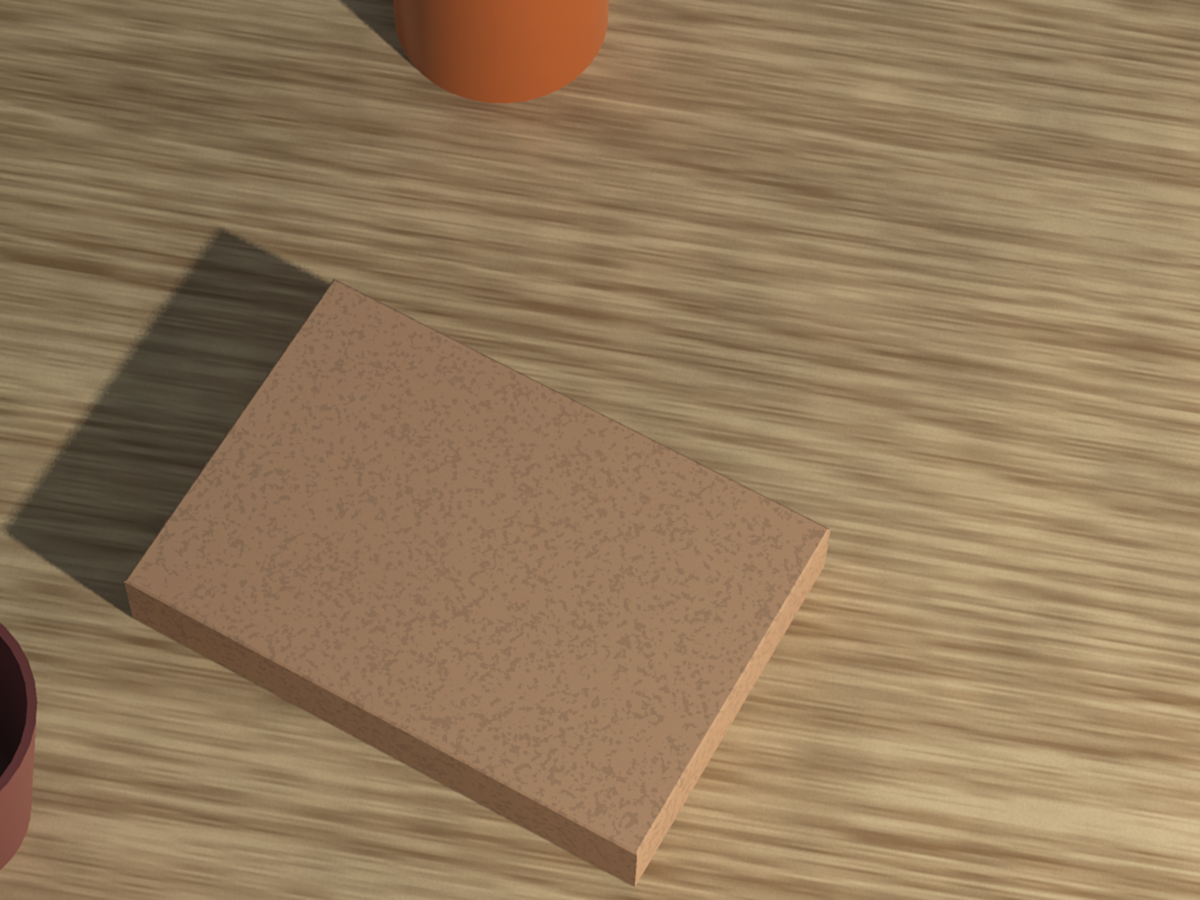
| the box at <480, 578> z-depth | 115.4 cm |
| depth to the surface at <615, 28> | 129.1 cm |
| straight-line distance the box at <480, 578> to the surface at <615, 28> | 24.5 cm |
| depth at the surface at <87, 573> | 118.6 cm |
